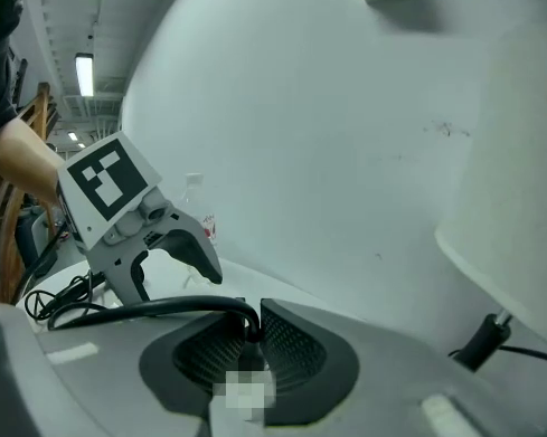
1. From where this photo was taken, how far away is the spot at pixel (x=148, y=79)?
752 mm
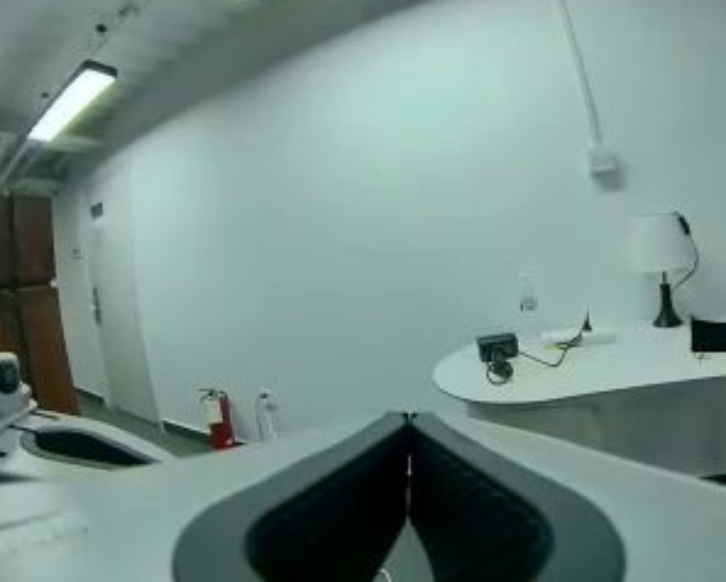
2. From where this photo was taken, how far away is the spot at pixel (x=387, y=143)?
1447 mm
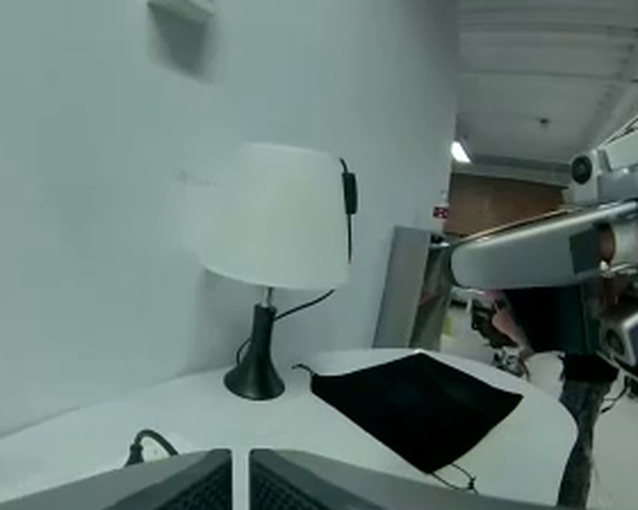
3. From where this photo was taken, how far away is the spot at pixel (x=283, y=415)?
452 mm
